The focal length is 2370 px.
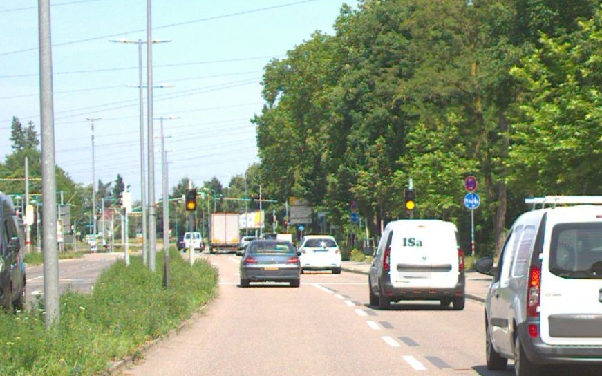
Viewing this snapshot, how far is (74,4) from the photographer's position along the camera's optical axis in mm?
27138

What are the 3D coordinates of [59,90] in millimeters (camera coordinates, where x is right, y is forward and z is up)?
(-2744, 27063, 1094)

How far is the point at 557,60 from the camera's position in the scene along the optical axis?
67.9 meters

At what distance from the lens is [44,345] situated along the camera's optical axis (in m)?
20.8

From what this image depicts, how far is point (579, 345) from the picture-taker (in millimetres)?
21713

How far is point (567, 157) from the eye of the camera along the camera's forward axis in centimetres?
5949

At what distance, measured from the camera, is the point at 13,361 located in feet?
65.7

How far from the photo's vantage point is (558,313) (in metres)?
21.7

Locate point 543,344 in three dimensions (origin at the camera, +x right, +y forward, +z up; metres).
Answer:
(2.28, 22.21, -1.46)

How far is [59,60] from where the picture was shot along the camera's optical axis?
1062 inches

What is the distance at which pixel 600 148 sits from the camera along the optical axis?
51375mm
